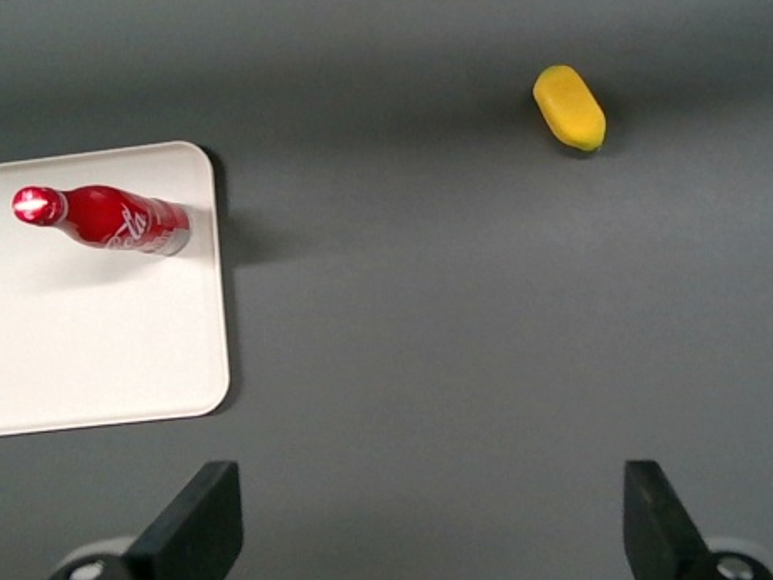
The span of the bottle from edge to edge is 4.9 centimeters.
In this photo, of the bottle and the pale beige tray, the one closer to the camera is the bottle.
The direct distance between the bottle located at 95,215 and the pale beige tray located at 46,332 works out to 21.5 centimeters.
